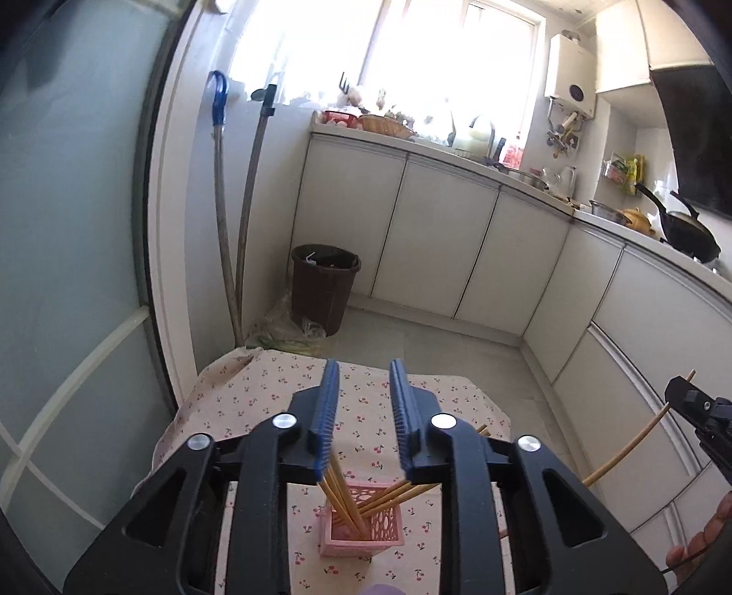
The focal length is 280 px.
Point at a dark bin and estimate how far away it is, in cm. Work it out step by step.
Pixel: (321, 286)
Edges: (292, 277), (348, 297)
Apparent size = √((348 - 292)² + (297 - 277)²) = 59 px
True size ≈ 21.5 cm
Distance from the camera = focal length · true size / apparent size = 280 · 21.5 / 59 = 102.0 cm
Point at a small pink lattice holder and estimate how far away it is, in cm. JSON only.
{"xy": [384, 525], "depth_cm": 23.5}
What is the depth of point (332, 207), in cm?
111.4
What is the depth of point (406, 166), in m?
1.016
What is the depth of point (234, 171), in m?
0.578
